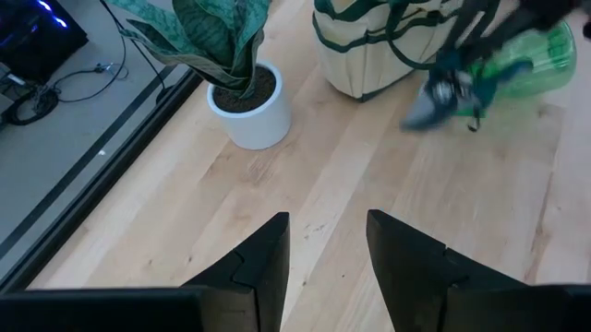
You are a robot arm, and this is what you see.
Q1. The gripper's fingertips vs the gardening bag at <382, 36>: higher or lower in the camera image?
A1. In the camera image, the gripper's fingertips appear lower than the gardening bag at <382, 36>.

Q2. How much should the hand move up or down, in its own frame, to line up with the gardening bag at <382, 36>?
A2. It's 80 mm up in the gripper's frame.

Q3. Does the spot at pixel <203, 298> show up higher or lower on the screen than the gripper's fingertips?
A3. In the camera image, the spot at pixel <203, 298> appears lower than the gripper's fingertips.

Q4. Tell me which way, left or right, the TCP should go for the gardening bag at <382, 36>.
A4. Right.

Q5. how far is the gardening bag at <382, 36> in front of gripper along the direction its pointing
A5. Something like 243 mm.

